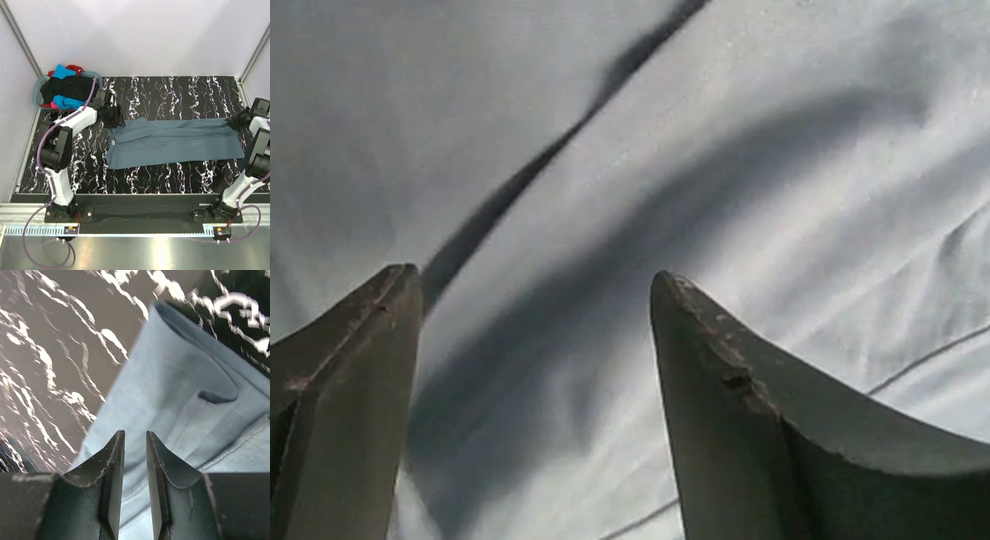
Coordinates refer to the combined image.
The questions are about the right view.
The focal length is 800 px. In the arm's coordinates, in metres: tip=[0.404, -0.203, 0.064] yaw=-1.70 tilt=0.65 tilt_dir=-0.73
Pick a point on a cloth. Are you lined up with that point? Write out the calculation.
Cloth: pixel (705, 57)
Going straight down, the gripper lands at: (474, 223)
Gap right in the image ~ 0.058 m
Gap up in the image ~ 0.035 m
Image right, in the arm's axes = (cos(yaw), sin(yaw)) = (cos(-1.70), sin(-1.70)) = (-0.129, -0.992)
Image up, in the arm's axes = (-sin(yaw), cos(yaw)) = (0.992, -0.129)
Move = gap right * image right + gap up * image up = 0.058 * (-0.129, -0.992) + 0.035 * (0.992, -0.129) = (0.027, -0.062) m
Target = tip + move = (0.404, -0.203) + (0.027, -0.062) = (0.431, -0.265) m
Distance to move = sqrt(0.027**2 + (-0.062)**2) = 0.068 m
Lined up (within 0.02 m)? 0.068 >= 0.02, so no
